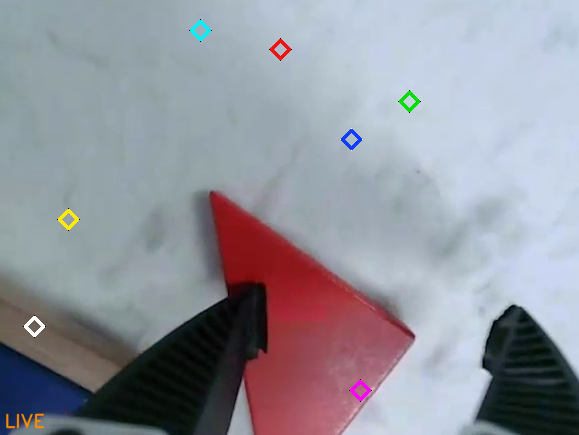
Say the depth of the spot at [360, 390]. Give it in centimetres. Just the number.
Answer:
13.0
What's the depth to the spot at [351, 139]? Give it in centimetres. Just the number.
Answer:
12.5
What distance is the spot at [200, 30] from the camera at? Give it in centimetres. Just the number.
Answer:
11.5
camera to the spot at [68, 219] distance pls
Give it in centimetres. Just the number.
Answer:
11.9
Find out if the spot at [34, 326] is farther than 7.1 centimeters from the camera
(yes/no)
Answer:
Yes
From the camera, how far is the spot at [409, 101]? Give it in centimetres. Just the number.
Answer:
12.5
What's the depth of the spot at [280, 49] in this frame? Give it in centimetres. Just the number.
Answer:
11.8
